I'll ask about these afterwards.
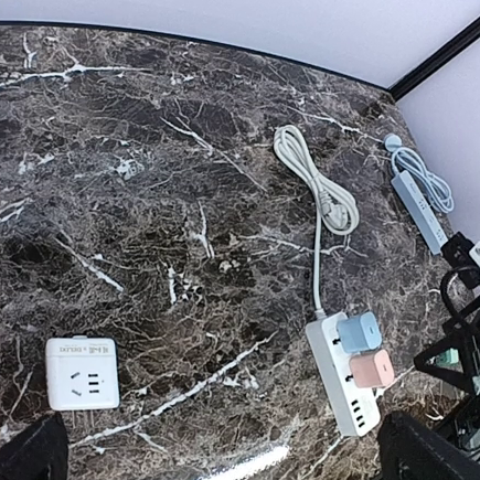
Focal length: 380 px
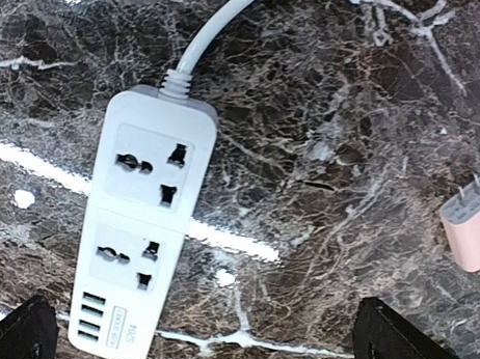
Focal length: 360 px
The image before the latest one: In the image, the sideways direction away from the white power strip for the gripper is left.
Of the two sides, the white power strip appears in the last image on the left.
